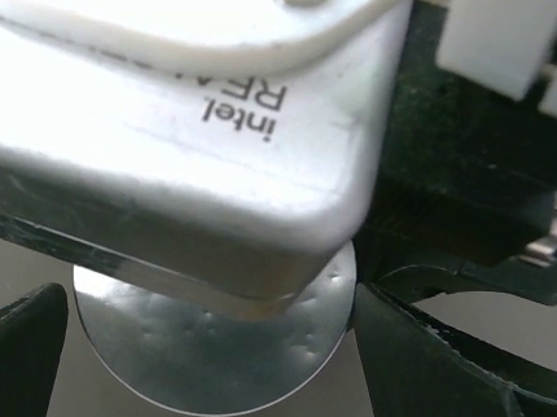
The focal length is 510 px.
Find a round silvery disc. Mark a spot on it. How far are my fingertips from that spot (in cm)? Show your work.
Where the fingertips would meet: at (210, 303), depth ≈ 14.9 cm
Round silvery disc: at (192, 360), depth ≈ 14.3 cm
Ahead = object depth − fingertip depth = 14.3 − 14.9 = -0.6 cm
Right of the fingertips ≈ -0.5 cm
Down from the fingertips ≈ 1.5 cm
Total distance = √(ahead² + right² + down²) = √((-0.6)² + (-0.5)² + 1.5²) = 1.7 cm
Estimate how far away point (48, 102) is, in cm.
5.1
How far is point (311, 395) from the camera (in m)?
0.210
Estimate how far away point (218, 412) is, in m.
0.143
